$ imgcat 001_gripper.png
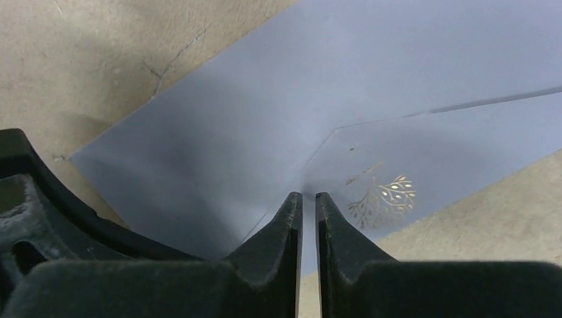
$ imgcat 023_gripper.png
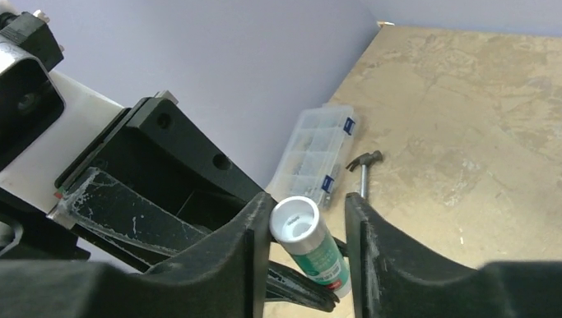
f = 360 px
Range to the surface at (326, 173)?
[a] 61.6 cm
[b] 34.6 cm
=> a
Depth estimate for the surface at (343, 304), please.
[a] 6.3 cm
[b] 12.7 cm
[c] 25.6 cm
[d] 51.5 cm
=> d
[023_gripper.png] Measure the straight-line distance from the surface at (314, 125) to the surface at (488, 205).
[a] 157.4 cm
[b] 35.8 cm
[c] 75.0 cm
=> b
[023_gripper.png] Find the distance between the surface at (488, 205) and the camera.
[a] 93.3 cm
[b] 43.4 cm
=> b
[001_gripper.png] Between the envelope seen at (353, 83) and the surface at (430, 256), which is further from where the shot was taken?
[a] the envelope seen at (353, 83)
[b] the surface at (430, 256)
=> b
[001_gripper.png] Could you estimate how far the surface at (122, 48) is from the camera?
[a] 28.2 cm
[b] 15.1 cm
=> b
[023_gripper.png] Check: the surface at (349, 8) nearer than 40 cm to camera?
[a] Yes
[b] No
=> b
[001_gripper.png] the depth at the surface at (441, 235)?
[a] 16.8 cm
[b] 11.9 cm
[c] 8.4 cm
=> a
